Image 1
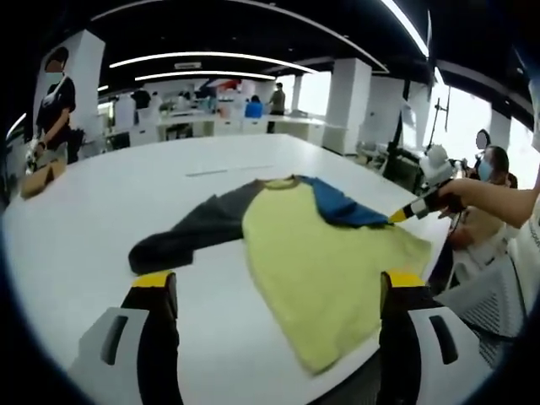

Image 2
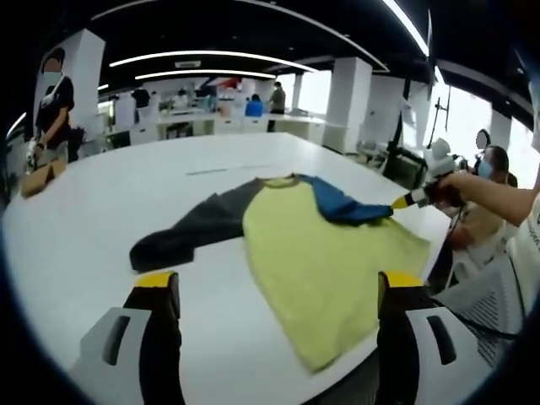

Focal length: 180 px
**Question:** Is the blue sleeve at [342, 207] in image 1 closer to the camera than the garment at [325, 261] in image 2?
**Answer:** No.

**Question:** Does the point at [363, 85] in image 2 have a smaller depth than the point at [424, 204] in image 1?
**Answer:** No.

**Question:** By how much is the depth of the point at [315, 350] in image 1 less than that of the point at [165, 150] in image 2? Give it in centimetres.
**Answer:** 55.5 cm.

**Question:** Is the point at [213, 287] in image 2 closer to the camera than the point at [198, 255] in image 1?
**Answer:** Yes.

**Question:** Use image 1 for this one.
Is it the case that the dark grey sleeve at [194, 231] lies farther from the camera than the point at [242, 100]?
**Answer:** No.

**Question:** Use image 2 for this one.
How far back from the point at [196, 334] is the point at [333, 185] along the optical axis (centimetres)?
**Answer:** About 38.5 cm.

